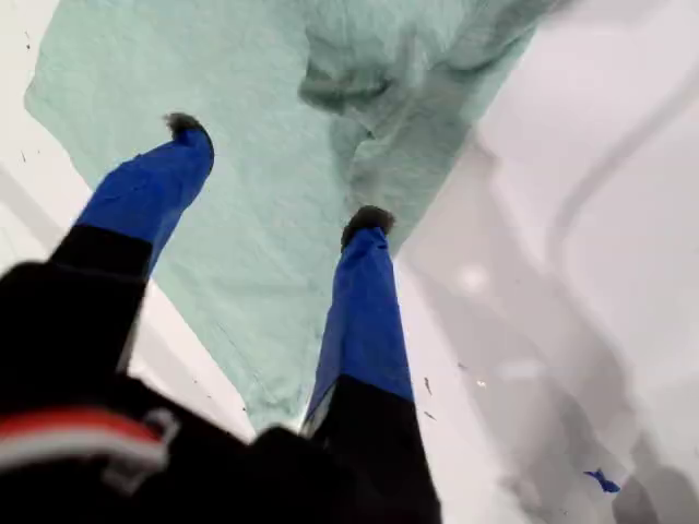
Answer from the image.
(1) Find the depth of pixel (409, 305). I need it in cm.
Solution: 25.1 cm
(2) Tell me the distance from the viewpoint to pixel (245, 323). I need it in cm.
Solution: 31.3 cm
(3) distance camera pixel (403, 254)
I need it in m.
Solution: 0.241 m
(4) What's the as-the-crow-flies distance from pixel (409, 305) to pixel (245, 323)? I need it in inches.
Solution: 4.3 in
